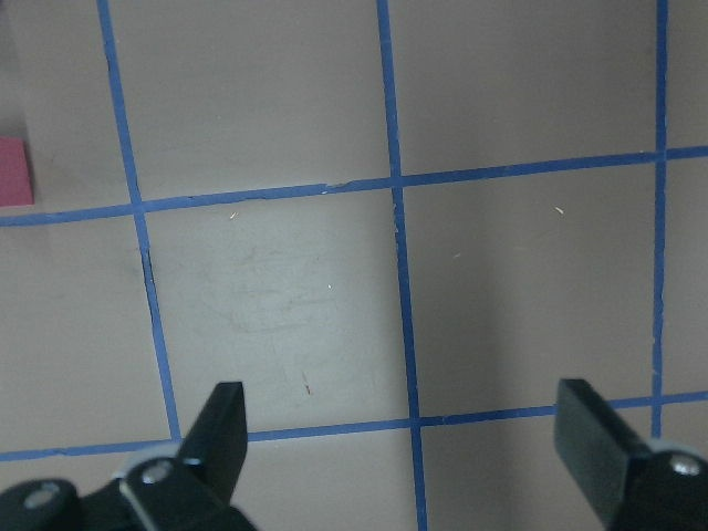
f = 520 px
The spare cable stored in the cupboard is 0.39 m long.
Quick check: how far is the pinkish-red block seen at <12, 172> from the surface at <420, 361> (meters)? 0.41
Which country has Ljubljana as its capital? Slovenia
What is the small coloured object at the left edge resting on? It is resting on the grey surface marked with blue lines.
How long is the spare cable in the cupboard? 0.39 m
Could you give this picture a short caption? Robot gripper above a blue-lined grid
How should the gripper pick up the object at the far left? Move left until it's fully in view, then grip opposite sides gently.
